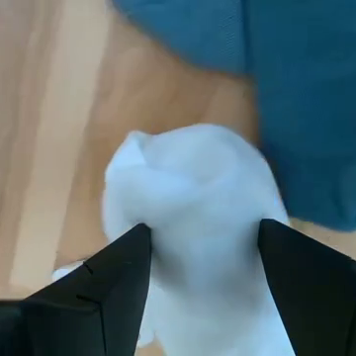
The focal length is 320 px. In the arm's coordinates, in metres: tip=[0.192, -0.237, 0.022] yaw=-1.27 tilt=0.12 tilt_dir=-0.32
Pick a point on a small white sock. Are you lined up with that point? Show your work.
Small white sock: pixel (195, 198)
Where the gripper would land: (203, 237)
Offset right in the image: about -0.004 m
Offset up in the image: about 0.016 m
Image right, in the arm's axes = (cos(yaw), sin(yaw)) = (cos(-1.27), sin(-1.27)) = (0.296, -0.955)
Image up, in the arm's axes = (-sin(yaw), cos(yaw)) = (0.955, 0.296)
Move = offset right * image right + offset up * image up = -0.004 * (0.296, -0.955) + 0.016 * (0.955, 0.296) = (0.014, 0.009) m
Goal = tip + move = (0.192, -0.237) + (0.014, 0.009) = (0.206, -0.228) m
Length of the move = sqrt(0.014^2 + 0.009^2) = 0.017 m
Lined up (within 0.02 m)? 0.017 < 0.02, so yes
